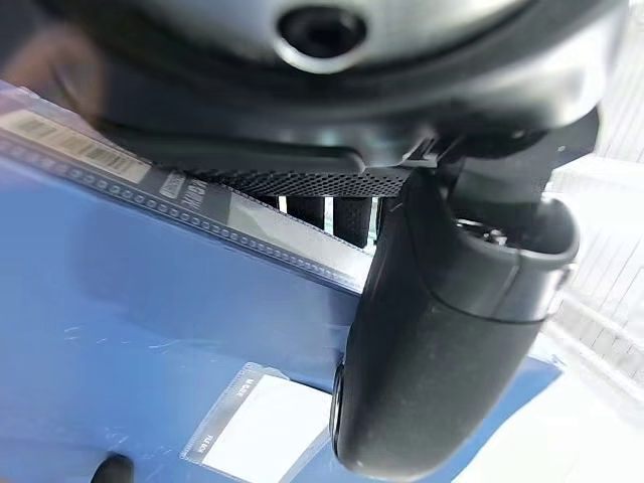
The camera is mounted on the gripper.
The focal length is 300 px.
The real-world distance between pixel (x=382, y=314) and pixel (x=296, y=183) is approximately 1.8 in.
Taking depth into account, pixel (x=193, y=252) and pixel (x=38, y=316) are 2.0 in apart.
The scene depth at pixel (x=296, y=183) is 3.5 in.
The depth of pixel (x=296, y=283) is 3.3 in.
The picture puts pixel (x=429, y=448) at a depth of 2.9 in.
The z-distance from the camera to pixel (x=38, y=316) is 3.3 in.
